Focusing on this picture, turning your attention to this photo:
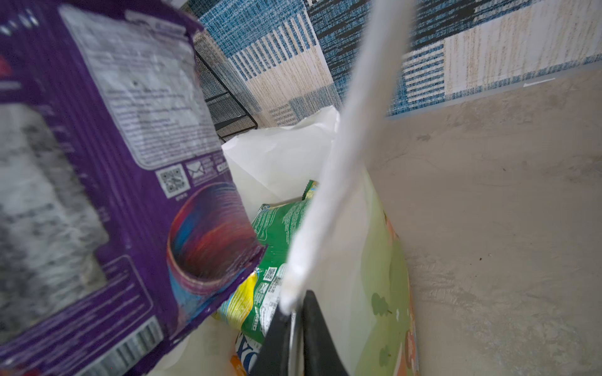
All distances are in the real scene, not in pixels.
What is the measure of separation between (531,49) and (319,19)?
0.368 metres

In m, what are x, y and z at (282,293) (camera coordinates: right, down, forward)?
(-0.006, 0.043, 0.089)

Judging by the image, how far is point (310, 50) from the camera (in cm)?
44.7

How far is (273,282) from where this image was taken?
179 mm

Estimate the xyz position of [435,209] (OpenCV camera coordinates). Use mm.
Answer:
(216, 35, 331)

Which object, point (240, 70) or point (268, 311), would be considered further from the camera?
point (240, 70)

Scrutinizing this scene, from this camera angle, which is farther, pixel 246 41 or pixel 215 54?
pixel 215 54

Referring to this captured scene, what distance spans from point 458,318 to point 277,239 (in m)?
0.240

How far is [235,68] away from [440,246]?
1.781ft

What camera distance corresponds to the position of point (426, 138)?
40.8 cm

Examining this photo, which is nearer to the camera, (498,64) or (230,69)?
(498,64)

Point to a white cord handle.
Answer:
(342,163)

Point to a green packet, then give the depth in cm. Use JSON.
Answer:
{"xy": [280, 228], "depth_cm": 20.8}

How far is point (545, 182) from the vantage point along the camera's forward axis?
28.2cm

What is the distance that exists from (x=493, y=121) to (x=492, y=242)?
0.209 m

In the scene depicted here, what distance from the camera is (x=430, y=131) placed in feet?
1.348

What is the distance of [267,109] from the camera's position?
1.941 feet

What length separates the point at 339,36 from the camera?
0.415 metres

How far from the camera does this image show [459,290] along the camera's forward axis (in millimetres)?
266
